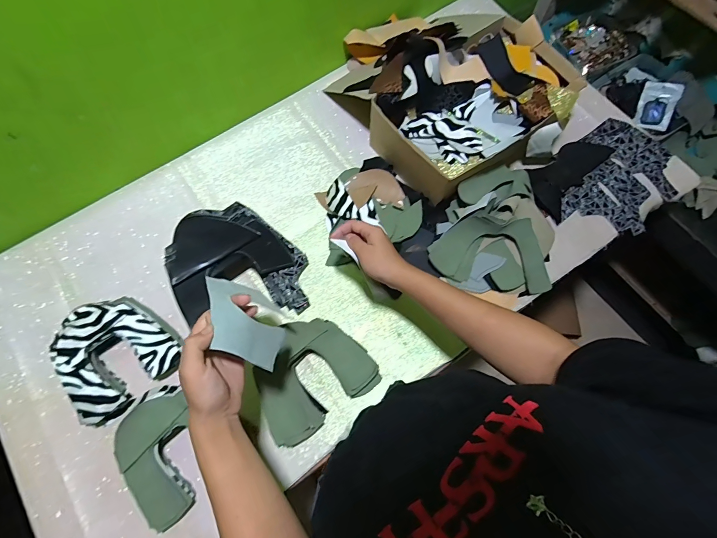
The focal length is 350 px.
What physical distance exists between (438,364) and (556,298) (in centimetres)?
90.8

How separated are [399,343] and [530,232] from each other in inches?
11.17

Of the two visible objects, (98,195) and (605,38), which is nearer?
(98,195)

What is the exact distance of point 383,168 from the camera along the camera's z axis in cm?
64.0

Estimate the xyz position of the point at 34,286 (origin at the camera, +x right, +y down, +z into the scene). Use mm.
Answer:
(-544, 30, 590)

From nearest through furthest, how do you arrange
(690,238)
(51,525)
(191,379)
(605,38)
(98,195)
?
(191,379) → (51,525) → (98,195) → (690,238) → (605,38)

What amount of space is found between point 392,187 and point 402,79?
0.176 m

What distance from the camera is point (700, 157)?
78.9 cm

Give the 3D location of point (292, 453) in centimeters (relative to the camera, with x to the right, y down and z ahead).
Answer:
(-9.6, 27.0, 51.3)

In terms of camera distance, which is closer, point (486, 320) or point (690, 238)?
point (486, 320)

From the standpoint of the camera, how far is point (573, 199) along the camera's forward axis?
2.097 feet

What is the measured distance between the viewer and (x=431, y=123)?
62.3 cm

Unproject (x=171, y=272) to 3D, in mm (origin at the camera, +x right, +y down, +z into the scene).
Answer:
(-273, 6, 512)

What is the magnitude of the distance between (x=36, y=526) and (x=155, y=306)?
1.072 feet

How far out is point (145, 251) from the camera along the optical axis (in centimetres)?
62.4

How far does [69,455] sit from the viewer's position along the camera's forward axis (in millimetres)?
507

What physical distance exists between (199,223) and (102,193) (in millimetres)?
301

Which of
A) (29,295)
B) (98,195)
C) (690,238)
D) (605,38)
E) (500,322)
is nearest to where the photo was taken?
(500,322)

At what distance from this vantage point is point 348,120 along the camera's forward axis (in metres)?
0.707

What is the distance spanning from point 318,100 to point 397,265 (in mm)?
446

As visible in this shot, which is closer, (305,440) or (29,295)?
(305,440)

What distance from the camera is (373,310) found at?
0.589 metres

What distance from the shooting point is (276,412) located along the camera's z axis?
19.96 inches
